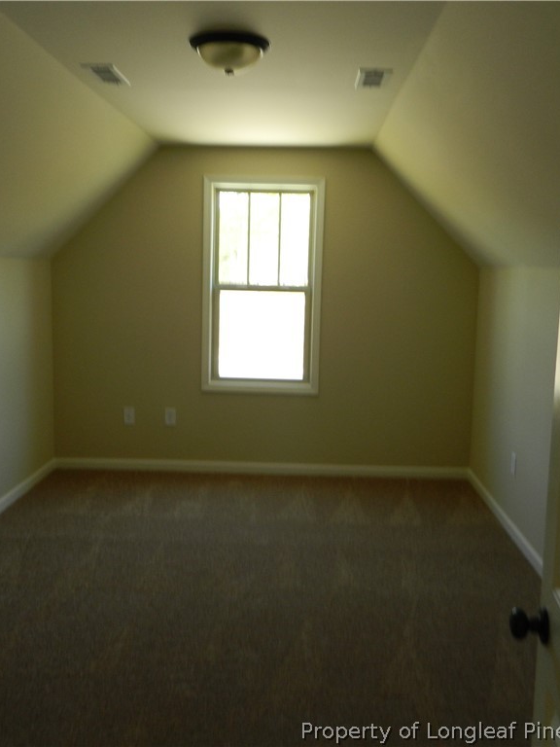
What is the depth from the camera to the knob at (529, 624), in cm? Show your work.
Edges: (508, 626), (550, 626)
Real size across the view ≈ 7.4 cm
Apparent size = 550 − 508 = 42 px
Focal length ≈ 720 px
Distance = focal length × real size ÷ apparent size = 720 × 7.4 ÷ 42 = 126.9 cm
